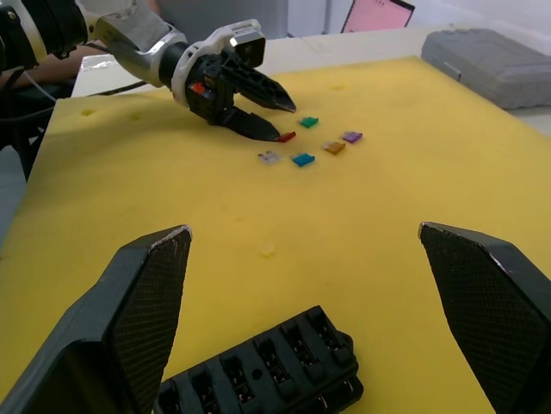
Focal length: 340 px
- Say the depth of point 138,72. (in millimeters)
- From the viewpoint of this photo, point 138,72 is 351 mm away.
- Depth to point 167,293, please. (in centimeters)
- Along the camera's viewing axis, point 167,293 is 8.2 cm out.
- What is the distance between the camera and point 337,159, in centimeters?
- Point 337,159 appears at a camera distance of 32.3 cm.
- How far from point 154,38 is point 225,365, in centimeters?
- Measured in 3D, the distance from point 225,365 to point 154,38 is 31.8 cm.
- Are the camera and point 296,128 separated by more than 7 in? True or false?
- true
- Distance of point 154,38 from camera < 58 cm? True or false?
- true
